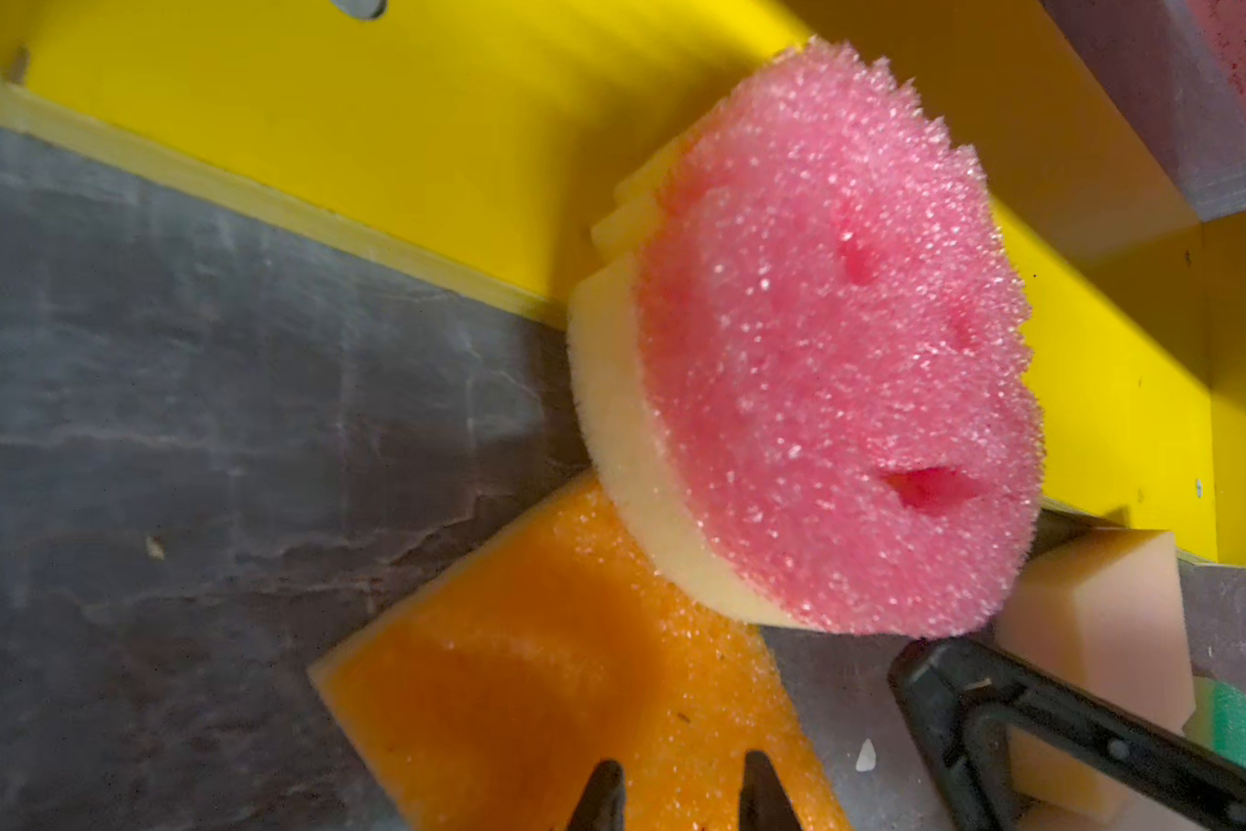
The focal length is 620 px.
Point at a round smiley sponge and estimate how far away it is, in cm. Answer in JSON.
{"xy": [814, 426], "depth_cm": 9.8}
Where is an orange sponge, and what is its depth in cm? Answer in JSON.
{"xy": [552, 663], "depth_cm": 10.7}
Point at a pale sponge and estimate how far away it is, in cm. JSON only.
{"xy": [1089, 617], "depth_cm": 20.7}
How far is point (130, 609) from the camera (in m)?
0.09
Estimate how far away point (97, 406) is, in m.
0.09
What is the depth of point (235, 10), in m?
0.09
